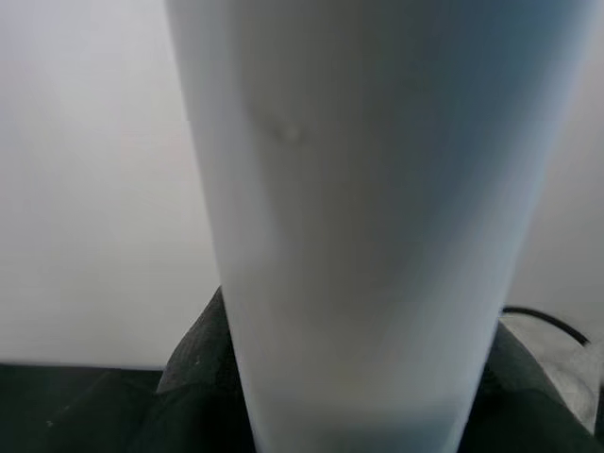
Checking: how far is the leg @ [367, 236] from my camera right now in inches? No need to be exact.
3
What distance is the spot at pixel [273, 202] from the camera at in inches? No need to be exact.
3
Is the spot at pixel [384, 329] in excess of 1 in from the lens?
yes
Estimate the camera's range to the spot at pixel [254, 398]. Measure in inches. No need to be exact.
3
